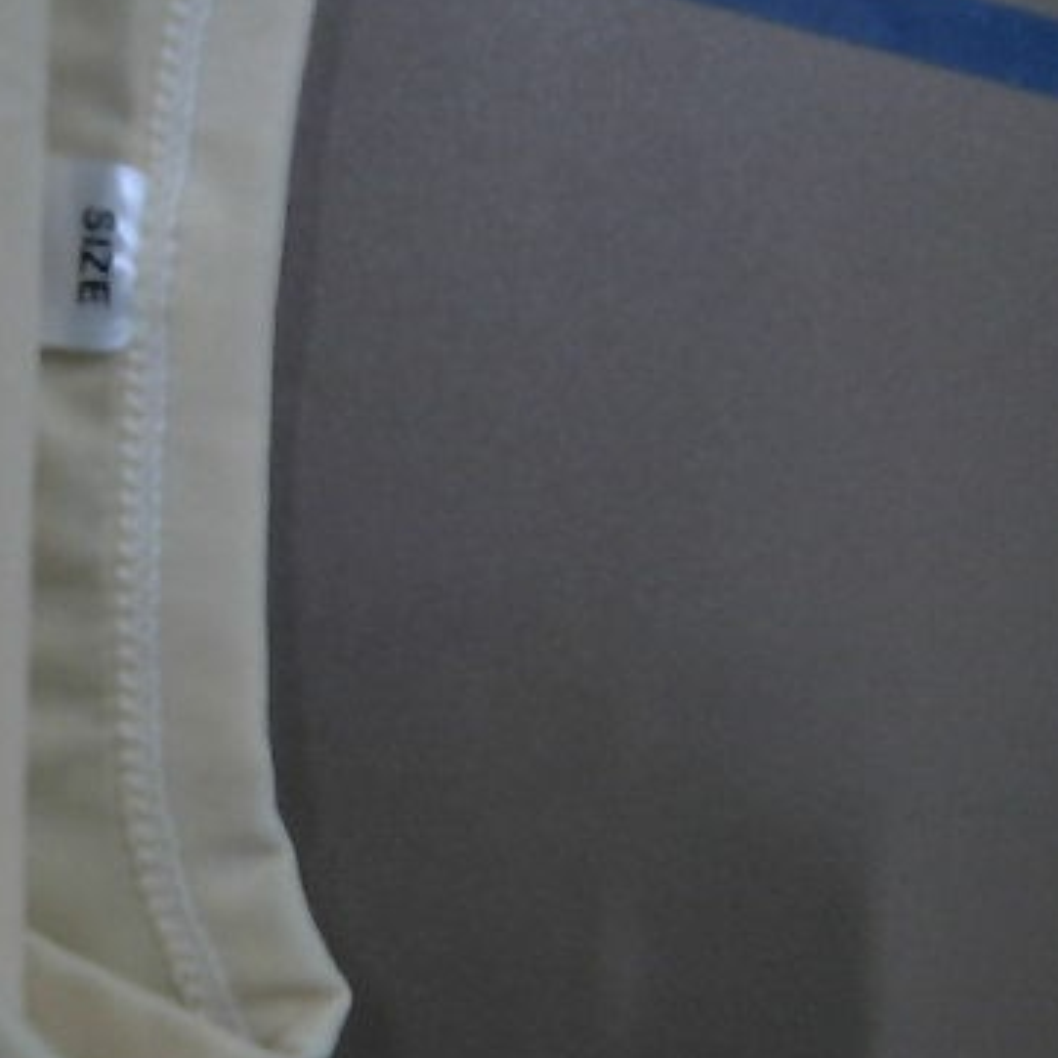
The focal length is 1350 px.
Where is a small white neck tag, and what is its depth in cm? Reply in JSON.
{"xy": [92, 197], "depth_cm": 15.3}
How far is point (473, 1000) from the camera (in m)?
0.171
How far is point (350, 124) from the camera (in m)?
0.169
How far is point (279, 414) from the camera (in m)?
0.167
